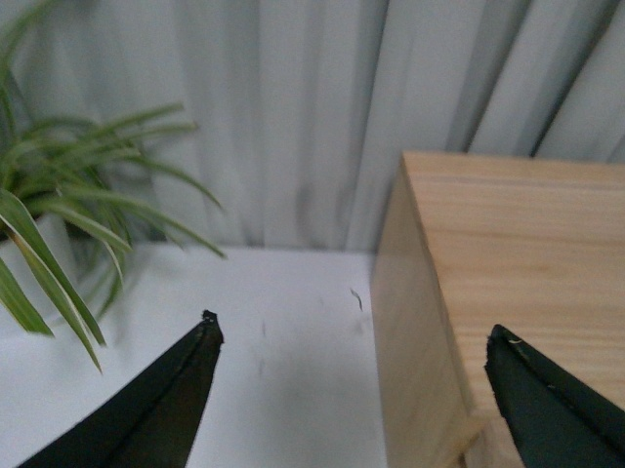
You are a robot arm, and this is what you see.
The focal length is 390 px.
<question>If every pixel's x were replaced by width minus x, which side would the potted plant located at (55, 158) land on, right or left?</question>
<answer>right</answer>
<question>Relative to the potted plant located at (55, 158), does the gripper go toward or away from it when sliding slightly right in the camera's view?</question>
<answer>away from</answer>
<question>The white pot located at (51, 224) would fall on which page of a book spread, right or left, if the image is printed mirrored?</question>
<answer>right</answer>
